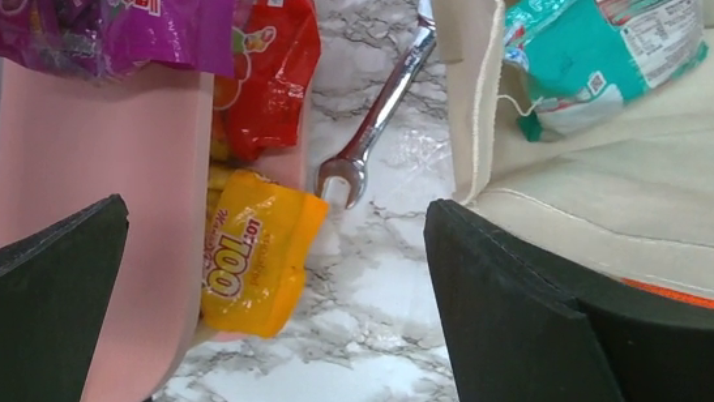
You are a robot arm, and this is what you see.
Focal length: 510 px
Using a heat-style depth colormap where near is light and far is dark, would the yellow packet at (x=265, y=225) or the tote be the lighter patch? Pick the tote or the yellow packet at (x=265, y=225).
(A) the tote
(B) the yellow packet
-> (A) the tote
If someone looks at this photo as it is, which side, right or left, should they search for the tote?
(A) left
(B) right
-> (B) right
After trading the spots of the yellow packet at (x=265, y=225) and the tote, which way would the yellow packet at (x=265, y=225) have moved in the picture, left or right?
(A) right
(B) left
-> (A) right
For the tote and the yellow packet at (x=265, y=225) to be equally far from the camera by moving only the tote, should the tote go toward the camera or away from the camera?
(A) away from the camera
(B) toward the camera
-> (A) away from the camera
